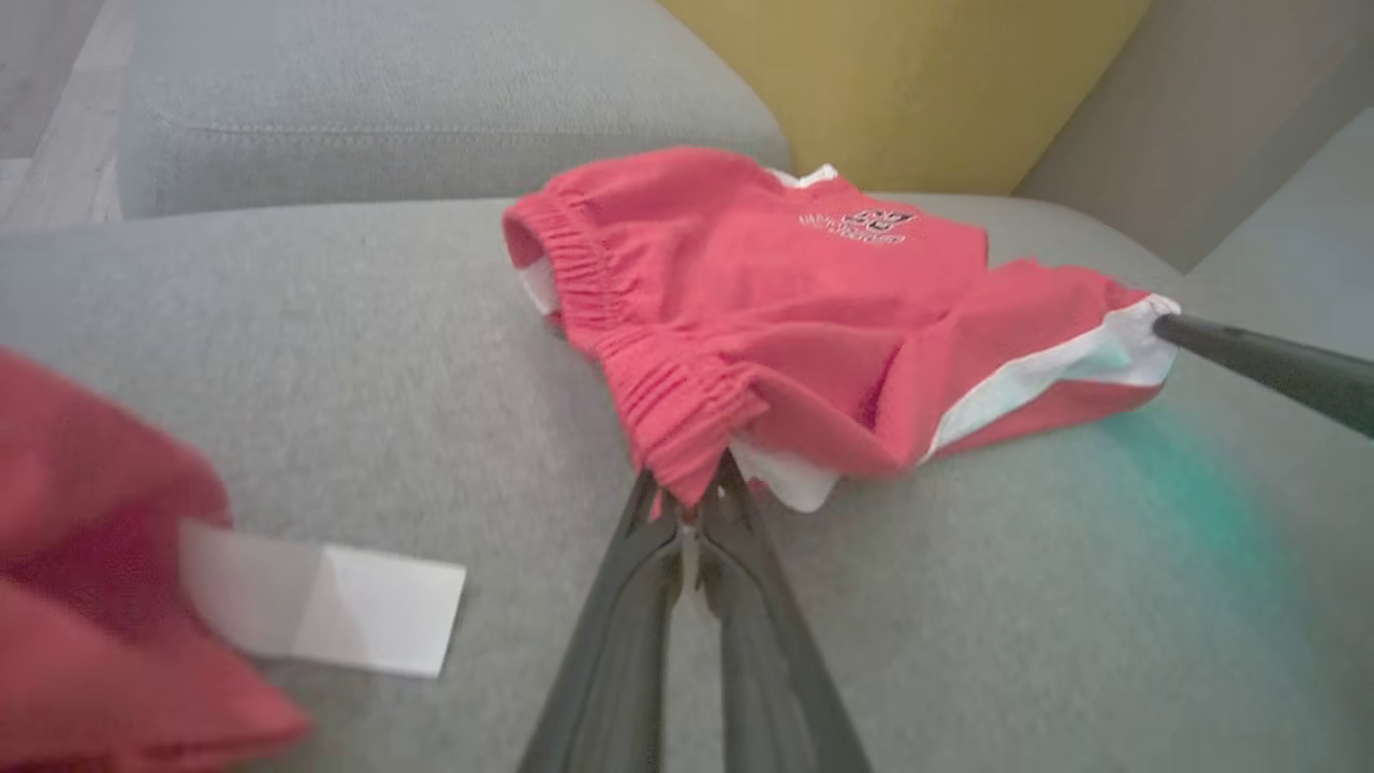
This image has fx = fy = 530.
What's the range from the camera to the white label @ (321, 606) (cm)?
12 centimetres
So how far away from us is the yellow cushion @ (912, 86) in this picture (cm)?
49 centimetres
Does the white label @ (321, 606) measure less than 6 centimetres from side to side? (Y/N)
Y
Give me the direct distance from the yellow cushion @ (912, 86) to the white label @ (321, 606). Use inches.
23 inches
